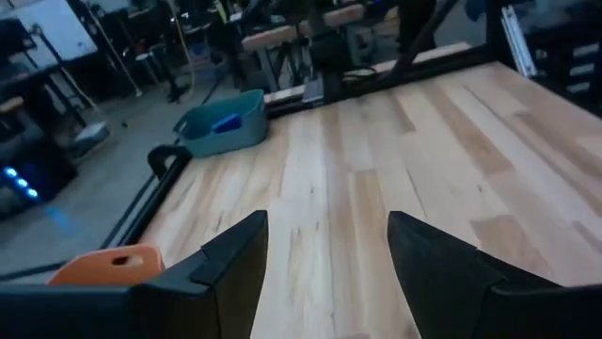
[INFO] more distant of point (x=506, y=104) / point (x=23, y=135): point (x=23, y=135)
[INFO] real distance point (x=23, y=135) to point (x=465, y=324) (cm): 426
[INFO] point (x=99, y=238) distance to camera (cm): 220
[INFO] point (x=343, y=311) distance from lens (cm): 31
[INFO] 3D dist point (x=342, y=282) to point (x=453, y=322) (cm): 28
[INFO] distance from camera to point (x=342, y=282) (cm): 33
